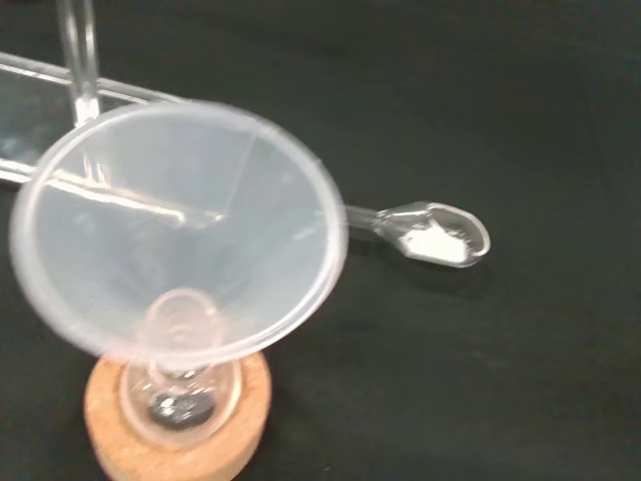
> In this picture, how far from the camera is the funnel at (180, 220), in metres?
0.218 m, roughly.
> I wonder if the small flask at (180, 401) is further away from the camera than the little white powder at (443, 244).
Nope
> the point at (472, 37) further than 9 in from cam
Yep
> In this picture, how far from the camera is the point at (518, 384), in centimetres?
It's roughly 34.3 cm from the lens.
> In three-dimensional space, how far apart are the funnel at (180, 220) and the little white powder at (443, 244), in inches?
~8.2 in
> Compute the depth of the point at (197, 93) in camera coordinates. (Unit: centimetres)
It's about 43.7 cm away.
